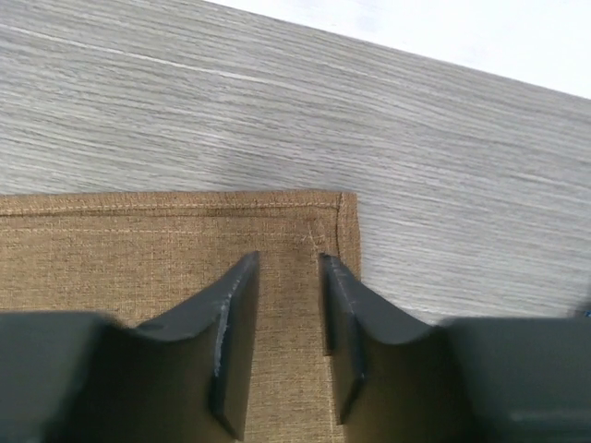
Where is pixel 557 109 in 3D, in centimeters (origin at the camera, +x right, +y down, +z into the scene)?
(15.6, -6.7, 21.4)

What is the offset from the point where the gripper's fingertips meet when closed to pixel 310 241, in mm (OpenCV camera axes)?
(10, -8, 38)

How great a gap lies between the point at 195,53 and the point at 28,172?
104 mm

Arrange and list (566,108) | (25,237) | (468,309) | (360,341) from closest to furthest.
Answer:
(360,341)
(25,237)
(468,309)
(566,108)

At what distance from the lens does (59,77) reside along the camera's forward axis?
7.25 inches

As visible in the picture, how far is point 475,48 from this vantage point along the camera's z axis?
0.682 feet

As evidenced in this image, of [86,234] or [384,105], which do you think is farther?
[384,105]

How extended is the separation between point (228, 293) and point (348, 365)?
0.04 meters

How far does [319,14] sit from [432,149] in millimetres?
97

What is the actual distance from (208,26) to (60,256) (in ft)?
0.47

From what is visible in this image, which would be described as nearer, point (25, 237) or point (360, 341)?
point (360, 341)

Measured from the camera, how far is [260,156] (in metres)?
0.19

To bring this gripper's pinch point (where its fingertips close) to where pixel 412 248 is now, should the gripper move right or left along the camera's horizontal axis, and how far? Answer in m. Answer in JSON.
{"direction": "right", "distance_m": 0.065}

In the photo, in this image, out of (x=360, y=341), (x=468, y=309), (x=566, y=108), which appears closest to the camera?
(x=360, y=341)

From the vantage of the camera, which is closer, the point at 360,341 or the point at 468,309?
the point at 360,341

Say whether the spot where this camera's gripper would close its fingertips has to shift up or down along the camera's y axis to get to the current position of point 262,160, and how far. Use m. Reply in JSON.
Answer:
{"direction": "up", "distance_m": 0.050}

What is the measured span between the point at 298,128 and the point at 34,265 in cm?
14.7

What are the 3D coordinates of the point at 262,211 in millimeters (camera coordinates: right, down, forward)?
(-18, -5, 186)

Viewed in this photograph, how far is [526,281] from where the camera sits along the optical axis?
199 mm

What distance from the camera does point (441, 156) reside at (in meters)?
0.20

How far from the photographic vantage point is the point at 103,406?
0.04m

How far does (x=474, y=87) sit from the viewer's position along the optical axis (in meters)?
0.21

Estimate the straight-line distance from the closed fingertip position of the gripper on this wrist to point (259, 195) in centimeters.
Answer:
5.1

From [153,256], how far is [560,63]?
10.04 inches

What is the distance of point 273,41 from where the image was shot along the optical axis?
0.20 m

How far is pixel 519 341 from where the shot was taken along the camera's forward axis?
0.03 metres

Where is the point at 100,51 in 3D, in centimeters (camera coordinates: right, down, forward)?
(-10.4, -8.9, 18.8)
